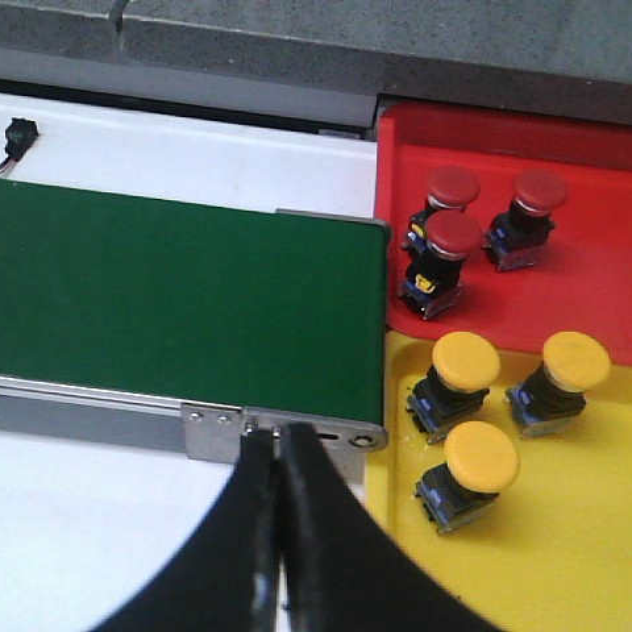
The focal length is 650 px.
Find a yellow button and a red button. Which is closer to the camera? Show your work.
Yellow button: at (481, 454), depth: about 33.3 cm
Red button: at (454, 187), depth: about 45.2 cm
Compare the depths: 33.3 < 45.2
Closer: yellow button
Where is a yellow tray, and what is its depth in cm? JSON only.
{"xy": [589, 545], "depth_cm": 38.2}
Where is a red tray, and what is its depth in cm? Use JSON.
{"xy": [615, 277], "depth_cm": 50.9}
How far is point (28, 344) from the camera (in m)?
0.37
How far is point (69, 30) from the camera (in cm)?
54.2
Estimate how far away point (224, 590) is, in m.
0.07
